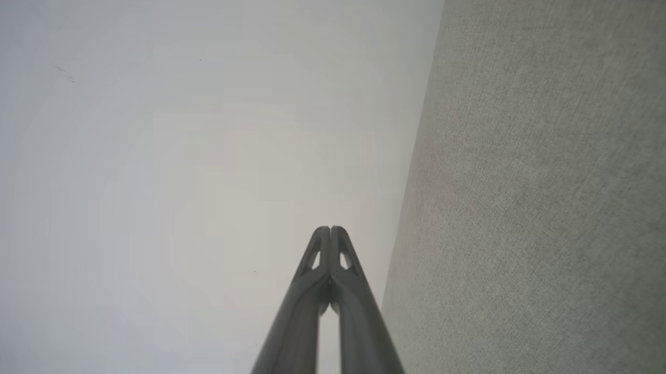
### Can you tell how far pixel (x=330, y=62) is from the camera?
50.1 cm

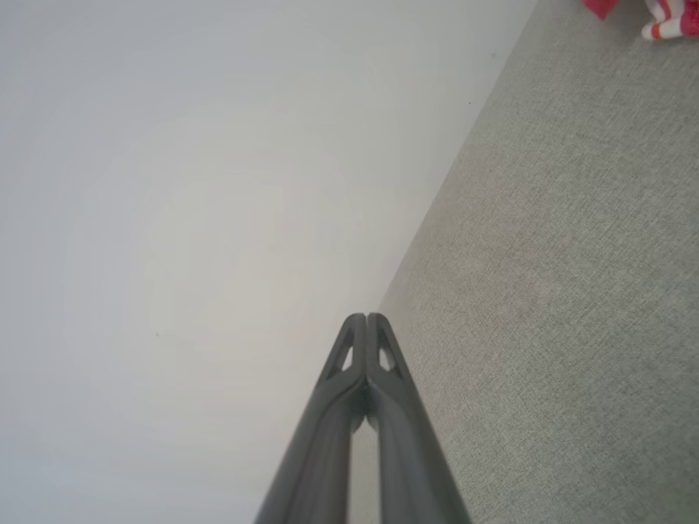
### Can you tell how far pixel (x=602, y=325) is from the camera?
15.5 cm

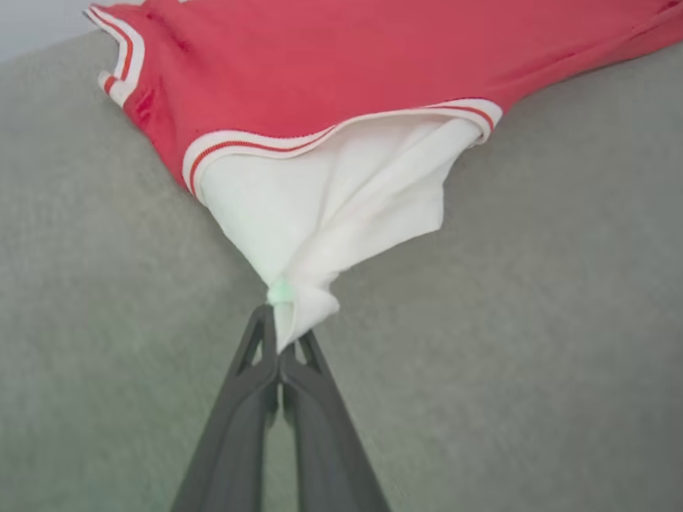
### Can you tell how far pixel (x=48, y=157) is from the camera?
21.4 cm

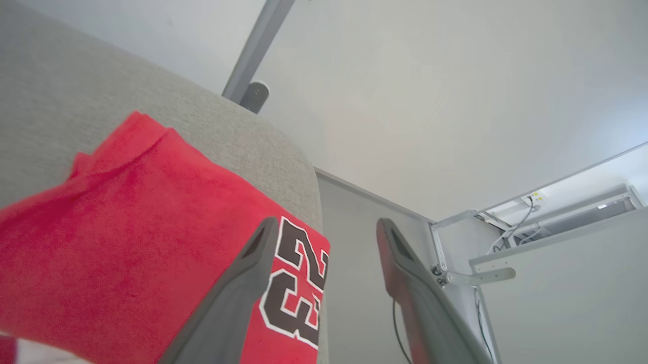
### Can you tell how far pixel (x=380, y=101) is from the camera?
62.1 cm

